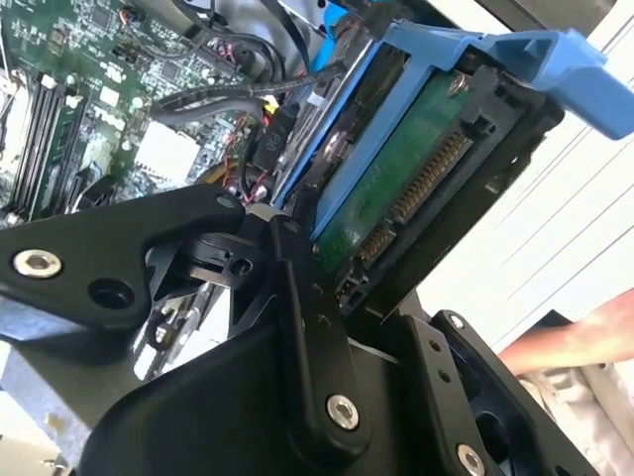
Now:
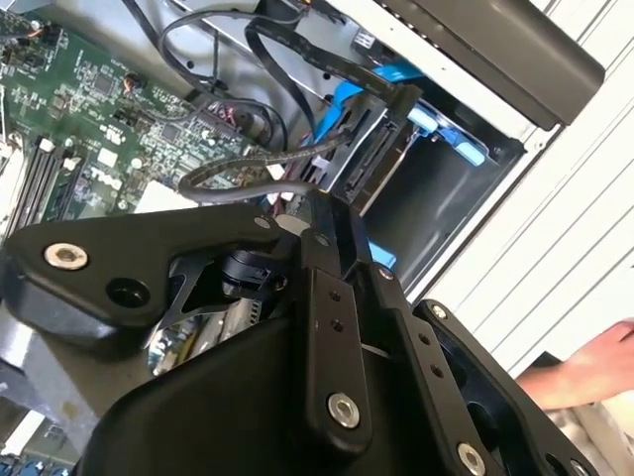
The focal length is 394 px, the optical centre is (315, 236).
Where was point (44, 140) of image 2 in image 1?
[45, 76]
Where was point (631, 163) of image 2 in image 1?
out of view
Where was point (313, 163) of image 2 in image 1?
[308, 100]
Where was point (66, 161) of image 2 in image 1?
[68, 98]
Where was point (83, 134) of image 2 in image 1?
[85, 71]
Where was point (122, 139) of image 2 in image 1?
[122, 77]
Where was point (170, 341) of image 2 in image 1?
hidden
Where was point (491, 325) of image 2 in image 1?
[500, 280]
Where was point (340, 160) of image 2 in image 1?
[332, 95]
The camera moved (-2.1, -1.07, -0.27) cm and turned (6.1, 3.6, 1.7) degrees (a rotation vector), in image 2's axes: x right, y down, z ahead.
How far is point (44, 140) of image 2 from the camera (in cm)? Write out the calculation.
Match in image 1: (45, 76)
Lens distortion: small
Corrected for the turn = (45, 76) rotated by (-6.1, -3.6, -1.7) degrees = (14, 125)
Parallax in x = 14 − 44 = -30 px
Pixels from centre = 14 − 315 = -301 px
Depth = (focal length × move right − pixels from centre × move ahead) ÷ parallax = (394 × (-2.1) − (-301) × (-0.27)) ÷ (-30) = (-827.4 − 81.27) ÷ (-30) = -908.67 ÷ (-30) = 30.3 cm
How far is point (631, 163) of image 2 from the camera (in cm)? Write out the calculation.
Match in image 1: out of view, so can't triangulate
Depth ≈ 36.0 cm
